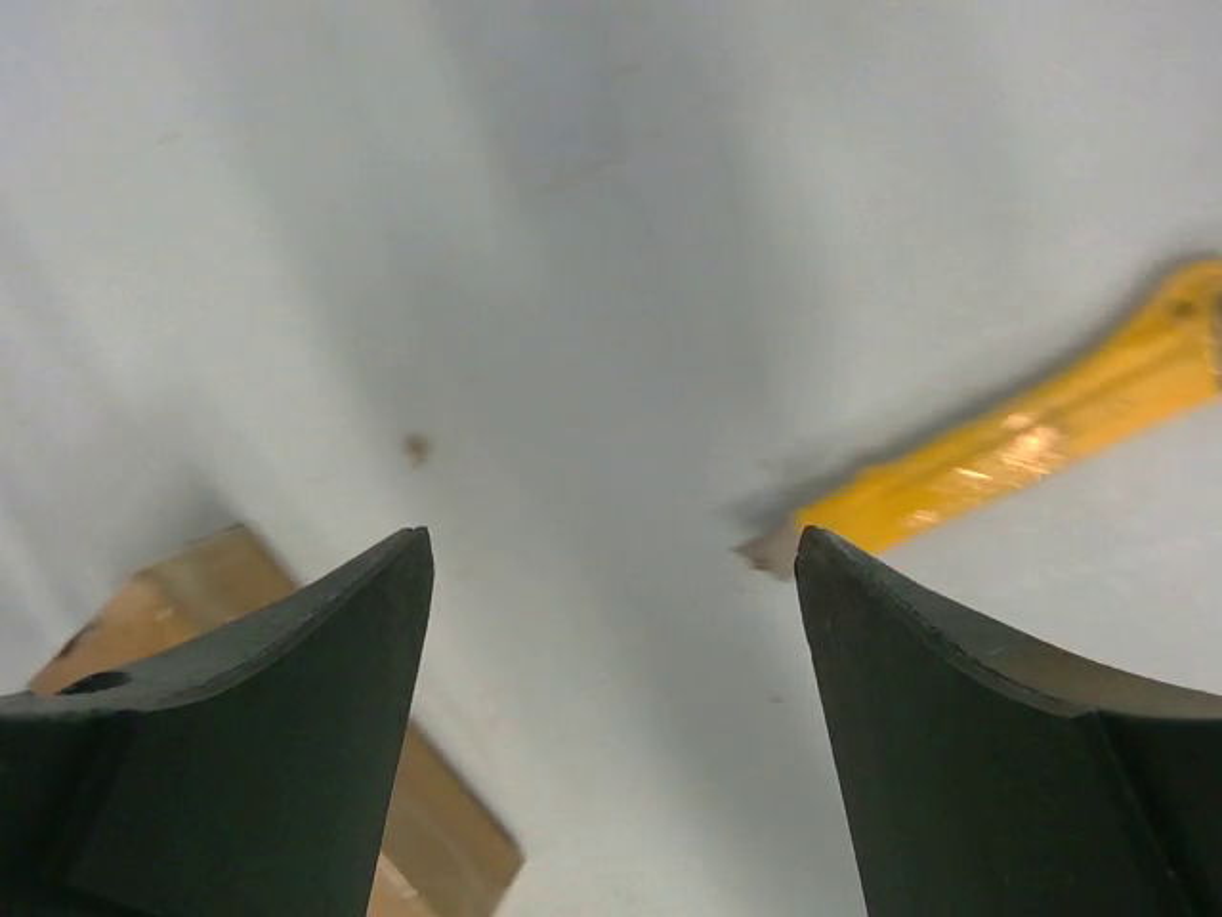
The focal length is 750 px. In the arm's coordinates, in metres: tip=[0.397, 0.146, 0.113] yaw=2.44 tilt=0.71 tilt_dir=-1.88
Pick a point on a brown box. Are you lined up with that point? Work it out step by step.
Brown box: at (447, 864)
Spot straight below the gripper: (711, 446)
Error right in the image ≈ -0.089 m
Error up in the image ≈ -0.159 m
Image right, in the arm's axes = (cos(yaw), sin(yaw)) = (cos(2.44), sin(2.44)) = (-0.764, 0.645)
Image up, in the arm's axes = (-sin(yaw), cos(yaw)) = (-0.645, -0.764)
Move = error right * image right + error up * image up = -0.089 * (-0.764, 0.645) + (-0.159) * (-0.645, -0.764) = (0.171, 0.064) m
Goal = tip + move = (0.397, 0.146) + (0.171, 0.064) = (0.568, 0.210) m
Distance to move = sqrt(0.171^2 + 0.064^2) = 0.183 m
Lined up (within 0.02 m)? 0.183 >= 0.02, so no
